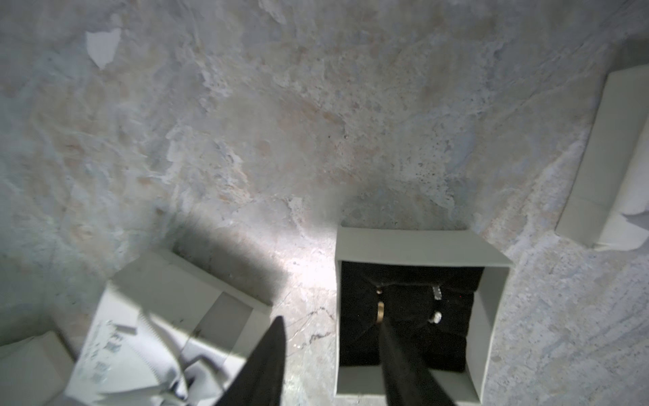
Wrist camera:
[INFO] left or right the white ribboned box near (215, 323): left
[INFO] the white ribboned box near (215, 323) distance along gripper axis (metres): 0.01
